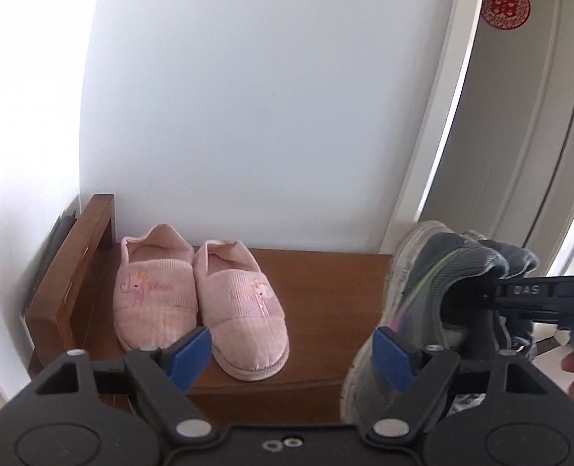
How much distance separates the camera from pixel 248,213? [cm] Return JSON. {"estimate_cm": 56.8}
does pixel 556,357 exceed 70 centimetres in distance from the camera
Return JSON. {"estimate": true}
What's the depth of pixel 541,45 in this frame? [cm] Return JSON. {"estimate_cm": 97.4}
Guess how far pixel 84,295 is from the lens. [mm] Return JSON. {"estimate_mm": 380}
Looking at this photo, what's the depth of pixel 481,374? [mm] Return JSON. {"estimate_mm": 80}
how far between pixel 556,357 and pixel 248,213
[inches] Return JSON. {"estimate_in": 81.4}
